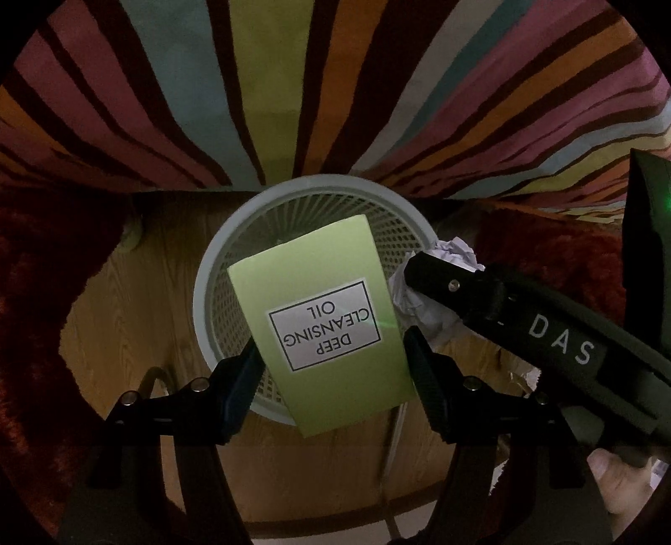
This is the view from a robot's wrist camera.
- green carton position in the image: <327, 319>
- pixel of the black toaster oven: No black toaster oven visible.
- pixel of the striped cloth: <252, 84>
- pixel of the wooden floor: <139, 302>
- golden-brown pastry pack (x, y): Not in this picture.
